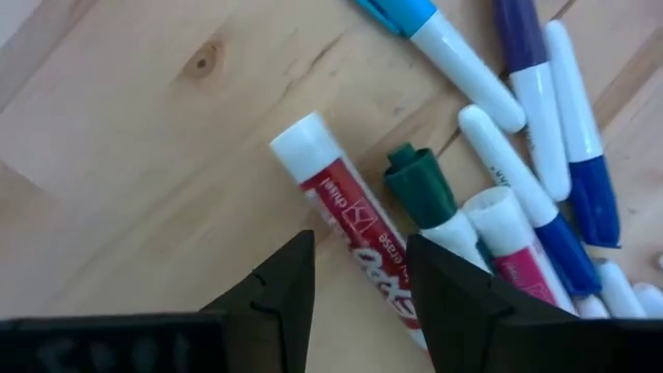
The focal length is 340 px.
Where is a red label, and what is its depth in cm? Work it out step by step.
Location: (342, 197)
Edges: (356, 259), (392, 232)
Span in the image = sqrt((392 - 356)^2 + (259 - 232)^2) = 45 px
True span ≈ 1.4 cm
Distance = focal length * true span / span in the image = 340 * 1.4 / 45 = 10.6 cm
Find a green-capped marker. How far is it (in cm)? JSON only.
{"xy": [421, 187], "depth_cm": 10.2}
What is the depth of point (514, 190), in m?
0.11
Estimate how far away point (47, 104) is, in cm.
10.1
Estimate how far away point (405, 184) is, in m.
0.10
